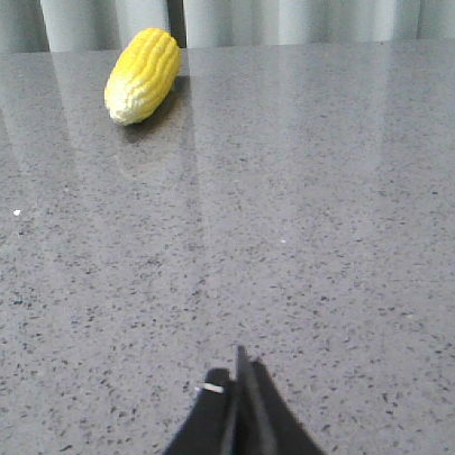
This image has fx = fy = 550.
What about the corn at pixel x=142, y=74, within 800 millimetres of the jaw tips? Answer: Yes
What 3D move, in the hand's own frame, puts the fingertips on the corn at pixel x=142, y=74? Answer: Left 74 millimetres; up 52 millimetres; forward 362 millimetres
